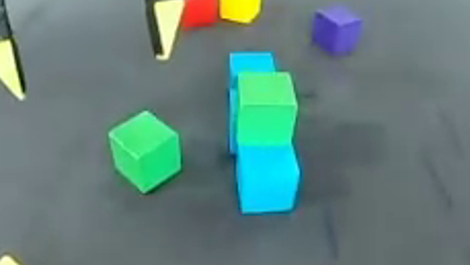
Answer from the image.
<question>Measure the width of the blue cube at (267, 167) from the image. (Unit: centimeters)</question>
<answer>3.2 cm</answer>
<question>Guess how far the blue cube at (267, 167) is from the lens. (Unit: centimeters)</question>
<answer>22.9 cm</answer>
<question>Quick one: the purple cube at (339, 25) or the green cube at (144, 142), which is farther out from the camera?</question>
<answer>the purple cube</answer>
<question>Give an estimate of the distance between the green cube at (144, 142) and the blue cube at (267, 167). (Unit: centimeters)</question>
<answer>7.0 cm</answer>
